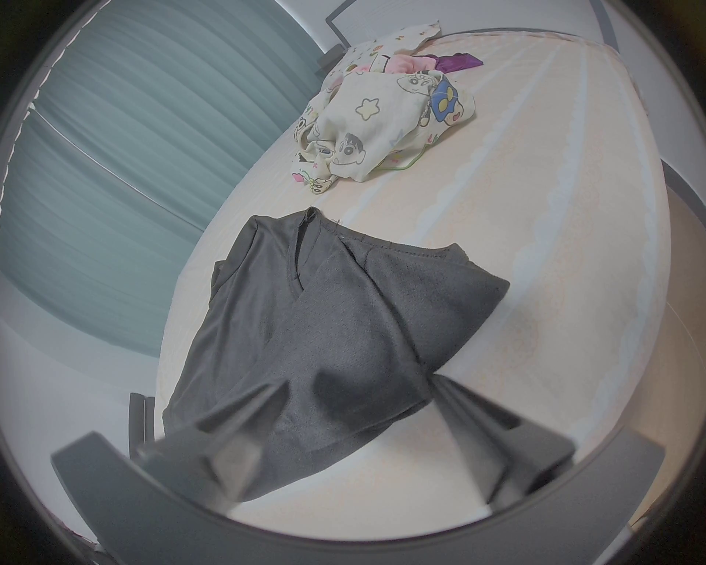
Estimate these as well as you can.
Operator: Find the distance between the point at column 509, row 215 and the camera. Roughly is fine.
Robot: 10 cm.
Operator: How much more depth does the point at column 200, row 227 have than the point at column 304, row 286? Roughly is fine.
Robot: 106 cm.
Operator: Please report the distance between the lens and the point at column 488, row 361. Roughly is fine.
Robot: 8 cm.
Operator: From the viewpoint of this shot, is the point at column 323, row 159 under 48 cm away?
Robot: Yes.
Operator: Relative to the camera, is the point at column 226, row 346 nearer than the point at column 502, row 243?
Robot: No.
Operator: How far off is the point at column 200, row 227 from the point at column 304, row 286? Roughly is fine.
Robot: 162 cm.
